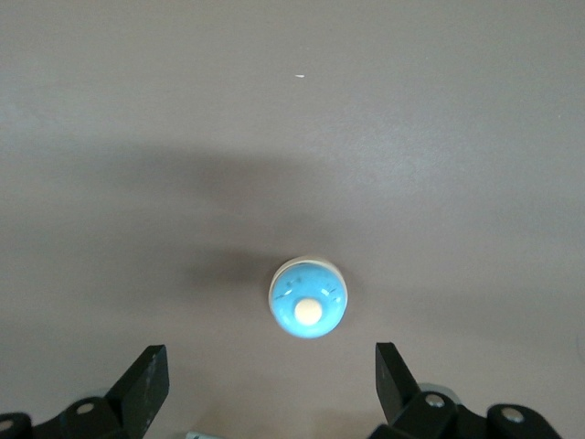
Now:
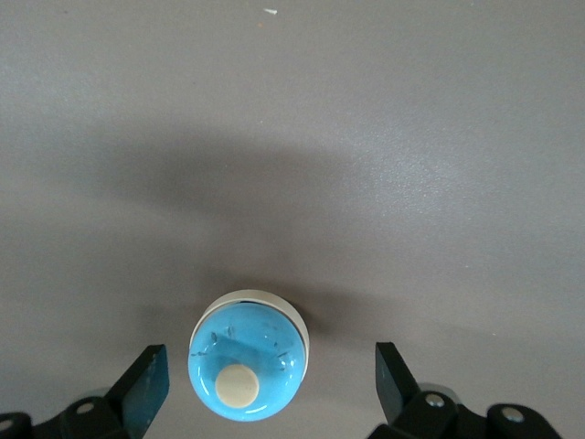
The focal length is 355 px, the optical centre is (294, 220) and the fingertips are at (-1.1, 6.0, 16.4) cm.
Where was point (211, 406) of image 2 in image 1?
[289, 327]
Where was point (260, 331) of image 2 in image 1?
[317, 278]
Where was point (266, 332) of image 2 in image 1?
[320, 278]
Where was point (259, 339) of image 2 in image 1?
[318, 282]
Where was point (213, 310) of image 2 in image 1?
[283, 270]
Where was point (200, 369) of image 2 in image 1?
[282, 305]
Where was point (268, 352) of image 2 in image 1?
[324, 289]
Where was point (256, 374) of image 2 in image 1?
[319, 302]
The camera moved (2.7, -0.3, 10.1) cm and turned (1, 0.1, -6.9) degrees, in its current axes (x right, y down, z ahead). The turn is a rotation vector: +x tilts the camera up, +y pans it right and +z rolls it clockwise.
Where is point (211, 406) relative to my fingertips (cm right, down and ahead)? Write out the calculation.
In image 1: (289, 327)
Lens distortion: small
With the camera's turn undone = (289, 327) rotated by (-1, -0.1, 6.9) degrees = (275, 332)
Shift in y = 332 − 406 = -74 px
Pixels from centre = 332 − 220 = 112 px
Depth = (focal length × move down − pixels from centre × move ahead) / shift = (355 × (-0.3) − 112 × 10.1) / (-74) = (-106.5 − 1131.2) / (-74) = -1237.7 / (-74) = 16.7 cm
Right of the camera = (x − centre x) × depth / focal length = (211 − 294) × 16.7 / 355 = -3.9 cm
Down from the camera = (y − centre y) × depth / focal length = (406 − 220) × 16.7 / 355 = 8.7 cm
From the fingertips = (right, down, depth) − fingertips = (-3.9, 8.7, 16.7) − (-1.1, 6.0, 16.4) = (-2.8, 2.7, 0.3) cm
Between the fingers? no
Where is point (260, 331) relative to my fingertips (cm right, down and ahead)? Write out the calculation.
In image 1: (317, 278)
Lens distortion: small
With the camera's turn undone = (317, 278) rotated by (-1, -0.1, 6.9) degrees = (309, 287)
Shift in x = 309 − 260 = 49 px
Pixels from centre = 309 − 294 = 15 px
Depth = (focal length × move right − pixels from centre × move ahead) / shift = (355 × 2.7 − 15 × 10.1) / 49 = (958.5 − 151.5) / 49 = 807 / 49 = 16.5 cm
Right of the camera = (x − centre x) × depth / focal length = (260 − 294) × 16.5 / 355 = -1.6 cm
Down from the camera = (y − centre y) × depth / focal length = (331 − 220) × 16.5 / 355 = 5.2 cm
From the fingertips = (right, down, depth) − fingertips = (-1.6, 5.2, 16.5) − (-1.1, 6.0, 16.4) = (-0.5, -0.8, 0.1) cm
Between the fingers? yes
